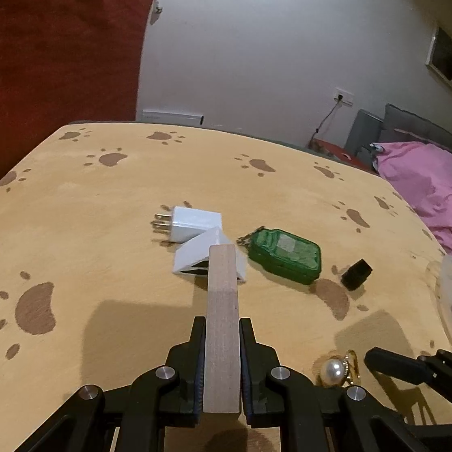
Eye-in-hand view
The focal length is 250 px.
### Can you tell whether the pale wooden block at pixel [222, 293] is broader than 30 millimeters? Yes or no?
No

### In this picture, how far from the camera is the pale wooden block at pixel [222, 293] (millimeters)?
121 millimeters

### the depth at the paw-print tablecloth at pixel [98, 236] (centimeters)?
20.1 centimeters

